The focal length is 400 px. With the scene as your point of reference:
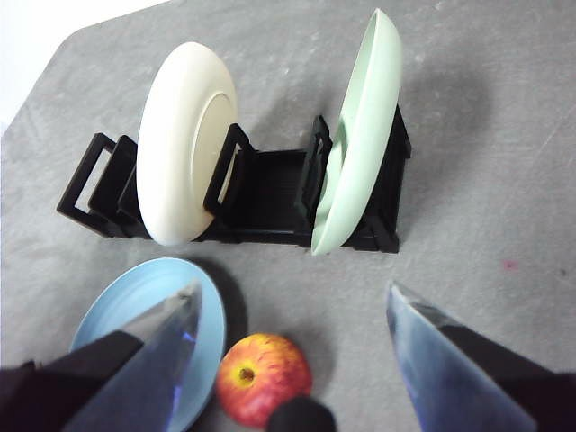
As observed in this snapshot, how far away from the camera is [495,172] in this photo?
371mm

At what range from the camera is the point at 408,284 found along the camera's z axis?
0.356 m

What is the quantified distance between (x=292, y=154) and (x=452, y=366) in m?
0.397

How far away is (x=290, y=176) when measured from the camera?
0.465 metres

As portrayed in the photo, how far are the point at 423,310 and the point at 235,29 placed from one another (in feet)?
2.187

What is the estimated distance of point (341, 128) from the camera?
42.8 cm

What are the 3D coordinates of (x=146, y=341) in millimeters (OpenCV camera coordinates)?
(-29, 24, 78)

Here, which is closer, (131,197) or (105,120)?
(131,197)

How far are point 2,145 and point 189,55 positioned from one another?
69.6cm

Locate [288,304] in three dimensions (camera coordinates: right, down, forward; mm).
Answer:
(-7, 88, 395)

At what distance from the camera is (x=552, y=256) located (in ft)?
1.048

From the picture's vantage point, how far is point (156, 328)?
0.274 ft

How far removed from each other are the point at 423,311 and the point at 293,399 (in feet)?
0.115

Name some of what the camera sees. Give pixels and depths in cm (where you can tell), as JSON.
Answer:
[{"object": "cream-white plate", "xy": [184, 139], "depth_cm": 33.2}, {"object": "plate rack", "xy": [270, 193], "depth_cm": 46.4}, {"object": "apple", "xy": [264, 378], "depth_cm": 30.5}, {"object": "blue plate", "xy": [135, 306]}, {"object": "pale green plate", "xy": [360, 135], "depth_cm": 25.0}]

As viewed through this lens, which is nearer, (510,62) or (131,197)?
(510,62)

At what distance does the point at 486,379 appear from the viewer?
6.6cm

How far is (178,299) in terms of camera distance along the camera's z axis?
0.097 m

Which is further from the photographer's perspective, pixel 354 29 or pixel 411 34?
pixel 354 29
